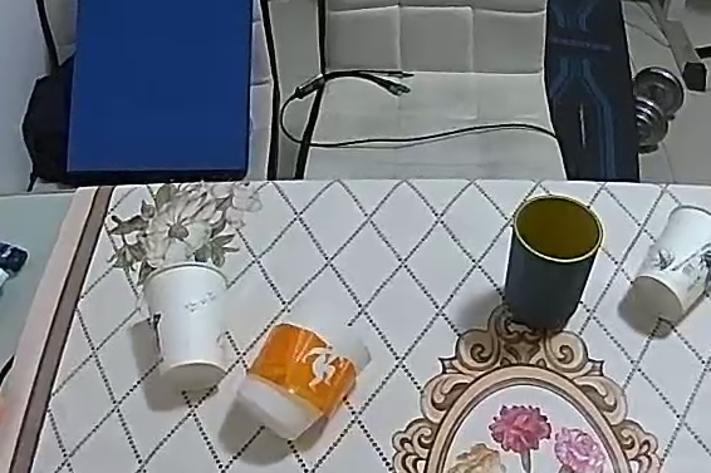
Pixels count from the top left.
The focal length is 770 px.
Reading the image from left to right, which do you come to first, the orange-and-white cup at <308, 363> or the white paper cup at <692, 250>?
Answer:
the orange-and-white cup
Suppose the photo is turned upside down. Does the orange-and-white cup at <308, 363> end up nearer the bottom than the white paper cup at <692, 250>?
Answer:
no
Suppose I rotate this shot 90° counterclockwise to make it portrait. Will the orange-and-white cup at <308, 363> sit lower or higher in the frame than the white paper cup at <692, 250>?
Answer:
lower
